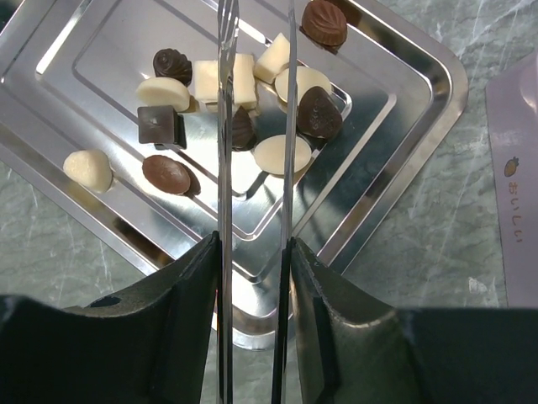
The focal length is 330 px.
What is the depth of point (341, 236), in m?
0.24
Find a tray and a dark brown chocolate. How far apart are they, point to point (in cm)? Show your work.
Tray: at (76, 62), depth ≈ 25.9 cm
Dark brown chocolate: at (318, 114), depth ≈ 22.3 cm
Difference in the image plane ≈ 19.4 cm
Depth difference = 25.9 − 22.3 = 3.6 cm
Straight-line distance = √(difference in the image plane² + depth difference²) = √(19.4² + 3.6²) = 19.7 cm
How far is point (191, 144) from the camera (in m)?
0.25
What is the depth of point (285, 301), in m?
0.15
